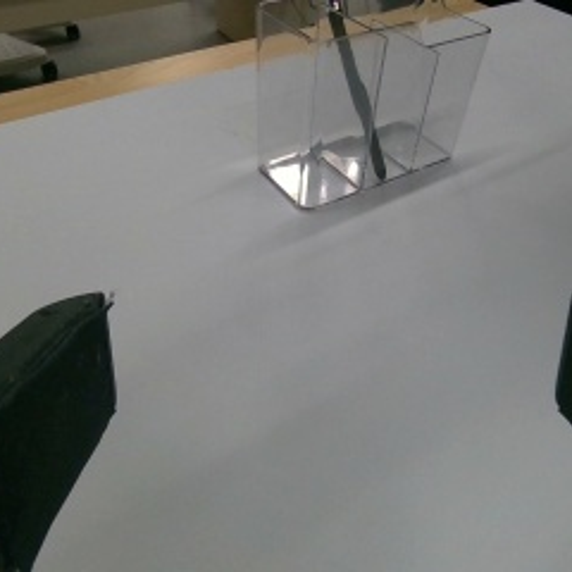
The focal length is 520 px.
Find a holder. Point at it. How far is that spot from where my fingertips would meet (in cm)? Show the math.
Where the fingertips would meet: pixel (326, 319), depth ≈ 11.4 cm
Holder: pixel (368, 77), depth ≈ 26.8 cm
Ahead = object depth - fingertip depth = 26.8 - 11.4 = 15.4 cm
Right of the fingertips ≈ 3.5 cm
Down from the fingertips ≈ -11.5 cm
Total distance = sqrt(ahead^2 + right^2 + down^2) = sqrt(15.4^2 + 3.5^2 + (-11.5)^2) = 19.5 cm
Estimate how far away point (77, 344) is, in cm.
7.8
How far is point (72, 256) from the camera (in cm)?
28.1
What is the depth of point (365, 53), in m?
0.26
